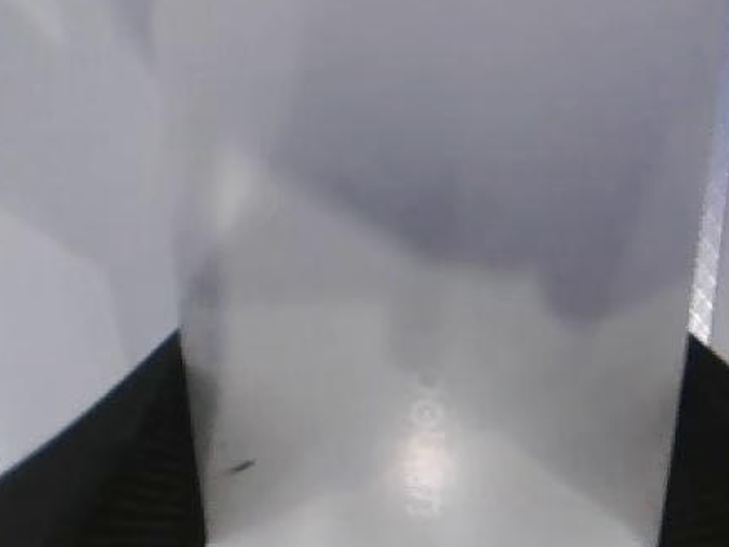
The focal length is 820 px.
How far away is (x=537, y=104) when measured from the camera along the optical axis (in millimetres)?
92

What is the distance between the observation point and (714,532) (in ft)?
0.29

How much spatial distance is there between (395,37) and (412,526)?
0.07 meters

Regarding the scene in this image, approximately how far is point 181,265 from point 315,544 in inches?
1.71

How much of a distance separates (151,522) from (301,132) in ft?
0.15

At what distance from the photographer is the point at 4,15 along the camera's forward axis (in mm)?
129

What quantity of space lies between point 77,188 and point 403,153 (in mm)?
70

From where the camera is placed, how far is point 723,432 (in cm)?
8.6

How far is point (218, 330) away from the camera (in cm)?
10.6

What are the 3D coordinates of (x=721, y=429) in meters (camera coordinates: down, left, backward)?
(0.017, -0.038, -0.087)

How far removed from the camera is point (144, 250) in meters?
0.15

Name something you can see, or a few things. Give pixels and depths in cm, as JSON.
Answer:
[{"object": "eraser", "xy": [432, 164], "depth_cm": 9.6}]

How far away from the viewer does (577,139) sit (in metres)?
0.09

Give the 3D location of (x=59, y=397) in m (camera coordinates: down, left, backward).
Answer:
(0.023, 0.057, -0.164)

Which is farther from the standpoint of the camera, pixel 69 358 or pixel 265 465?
pixel 69 358

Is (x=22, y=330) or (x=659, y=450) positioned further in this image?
(x=22, y=330)

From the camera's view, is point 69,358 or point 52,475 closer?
point 52,475

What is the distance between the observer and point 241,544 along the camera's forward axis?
116 millimetres
